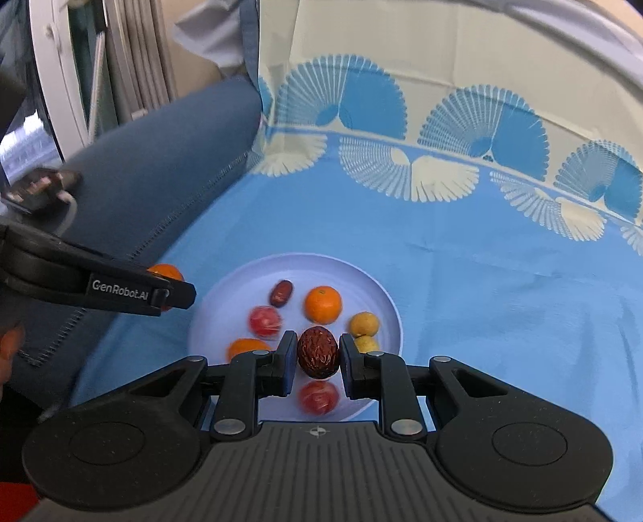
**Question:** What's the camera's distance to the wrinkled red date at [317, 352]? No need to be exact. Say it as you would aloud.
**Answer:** one hundred thirty-one millimetres

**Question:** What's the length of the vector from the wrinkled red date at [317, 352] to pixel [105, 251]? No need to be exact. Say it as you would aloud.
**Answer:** two hundred ninety-six millimetres

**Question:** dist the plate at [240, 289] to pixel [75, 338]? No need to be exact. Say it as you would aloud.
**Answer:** two hundred three millimetres

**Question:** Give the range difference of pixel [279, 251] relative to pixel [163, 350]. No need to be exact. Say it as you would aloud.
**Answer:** one hundred seven millimetres

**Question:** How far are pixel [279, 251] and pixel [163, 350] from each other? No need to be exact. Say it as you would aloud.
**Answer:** one hundred eighty-nine millimetres

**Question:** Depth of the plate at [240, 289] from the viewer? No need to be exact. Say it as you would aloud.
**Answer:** three hundred twenty-three millimetres

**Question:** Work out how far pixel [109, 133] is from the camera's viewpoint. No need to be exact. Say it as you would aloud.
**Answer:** three hundred fifty-five millimetres

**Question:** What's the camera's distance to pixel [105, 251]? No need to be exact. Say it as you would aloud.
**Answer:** two hundred eighty-three millimetres

